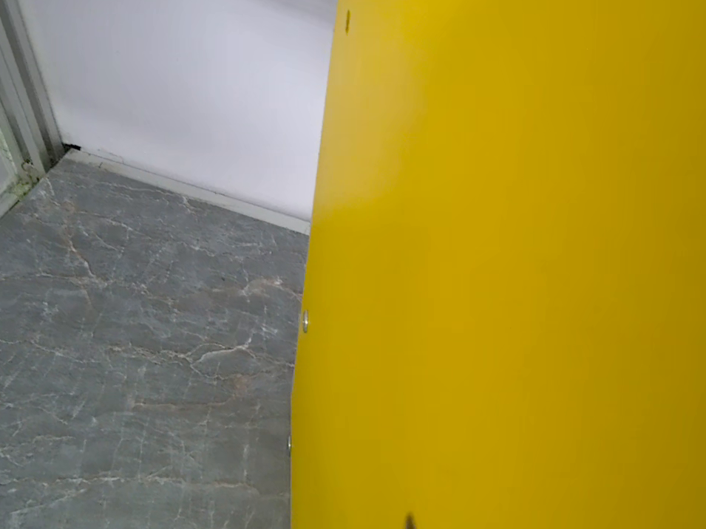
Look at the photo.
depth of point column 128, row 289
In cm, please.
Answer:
Approximately 41.2 cm.
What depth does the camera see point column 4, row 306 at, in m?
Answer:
Approximately 0.387 m.
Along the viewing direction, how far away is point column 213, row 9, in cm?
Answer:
Approximately 40.0 cm.
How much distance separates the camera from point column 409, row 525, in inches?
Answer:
Approximately 2.6 in.
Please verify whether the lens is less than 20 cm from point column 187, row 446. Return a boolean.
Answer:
False
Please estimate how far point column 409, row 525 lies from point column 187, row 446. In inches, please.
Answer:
Approximately 12.1 in.
